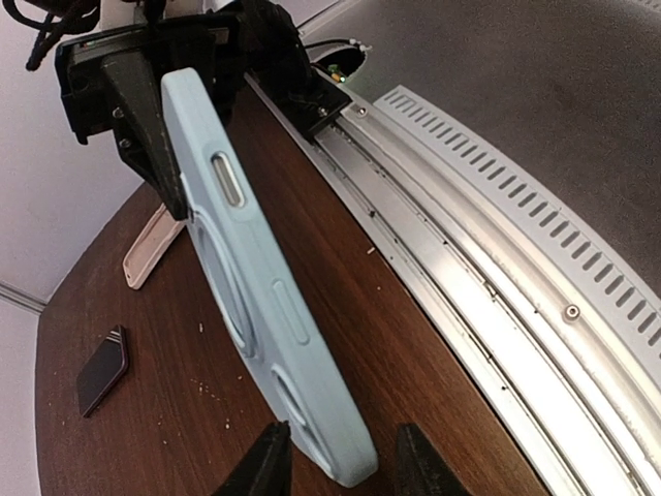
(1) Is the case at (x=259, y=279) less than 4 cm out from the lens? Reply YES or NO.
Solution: NO
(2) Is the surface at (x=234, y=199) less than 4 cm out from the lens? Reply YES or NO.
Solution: NO
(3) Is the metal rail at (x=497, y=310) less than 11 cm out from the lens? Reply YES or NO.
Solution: NO
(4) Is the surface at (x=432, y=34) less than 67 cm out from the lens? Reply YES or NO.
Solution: YES
